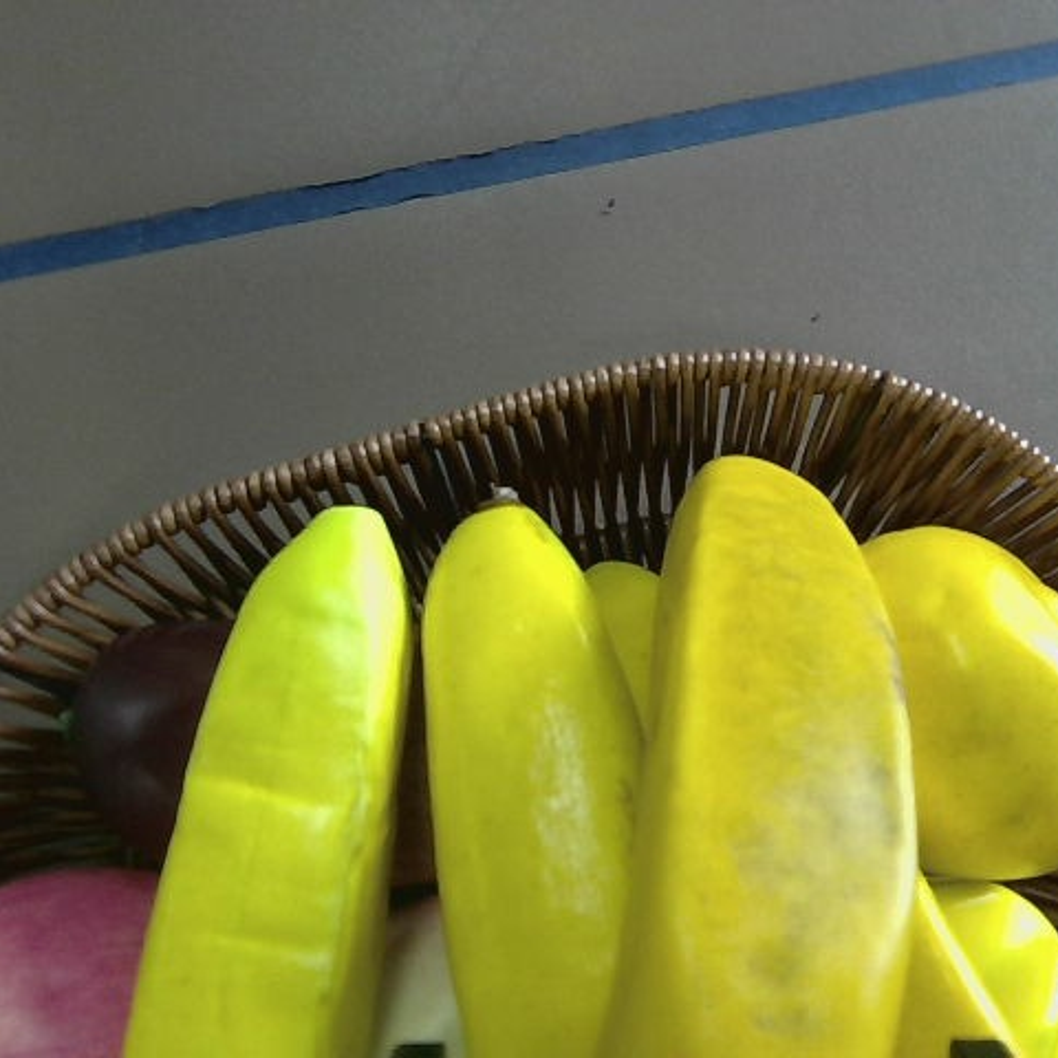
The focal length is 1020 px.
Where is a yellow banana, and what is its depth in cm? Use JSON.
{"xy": [765, 937], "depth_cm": 13.0}
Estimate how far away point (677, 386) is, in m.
0.238
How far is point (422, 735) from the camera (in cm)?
19.3
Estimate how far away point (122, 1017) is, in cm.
18.3
